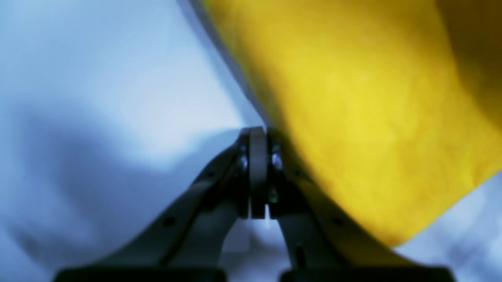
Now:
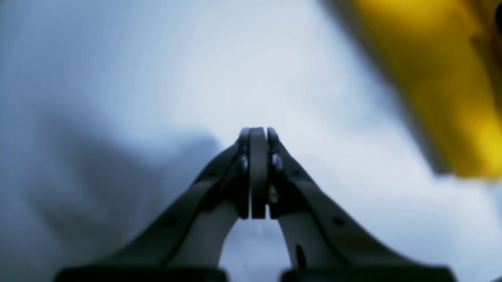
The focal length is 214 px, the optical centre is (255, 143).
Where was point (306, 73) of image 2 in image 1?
[163, 134]
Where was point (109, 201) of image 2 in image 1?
out of view
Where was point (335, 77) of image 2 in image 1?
[203, 136]
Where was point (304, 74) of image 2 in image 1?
[161, 136]
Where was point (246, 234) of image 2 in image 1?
out of view
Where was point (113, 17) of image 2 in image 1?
out of view
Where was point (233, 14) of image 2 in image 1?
[52, 63]
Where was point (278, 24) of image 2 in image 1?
[112, 70]
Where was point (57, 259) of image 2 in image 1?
out of view
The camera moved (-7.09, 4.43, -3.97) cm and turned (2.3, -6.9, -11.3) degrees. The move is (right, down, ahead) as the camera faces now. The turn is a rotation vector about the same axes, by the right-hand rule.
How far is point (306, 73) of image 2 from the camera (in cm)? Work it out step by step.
Match in image 1: (163, 134)
Lens distortion: small
Corrected for the turn = (163, 134) rotated by (-2.3, 6.9, 11.3) degrees = (195, 128)
Shift in x = 195 − 306 = -111 px
Pixels from centre = 195 − 255 = -60 px
Depth = (focal length × move right − pixels from centre × move ahead) / shift = (214 × (-7.09) − (-60) × (-3.97)) / (-111) = (-1517.26 − 238.2) / (-111) = -1755.46 / (-111) = 15.8 cm
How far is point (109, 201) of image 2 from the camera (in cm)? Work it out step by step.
Match in image 1: out of view, so can't triangulate
Estimated depth ≈ 20.4 cm
